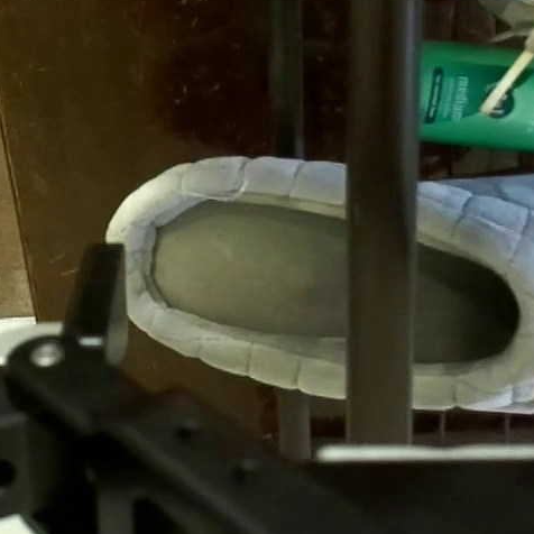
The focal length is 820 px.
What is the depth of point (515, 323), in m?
0.298
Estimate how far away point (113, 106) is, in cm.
48.0
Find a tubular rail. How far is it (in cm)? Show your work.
Location: (385, 40)
Edge pixels: (348, 101), (415, 101)
Apparent span = 415 - 348 = 67 px
True span ≈ 1.3 cm
Depth = focal length * true span / apparent span = 820 * 1.3 / 67 = 15.9 cm
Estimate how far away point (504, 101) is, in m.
0.308
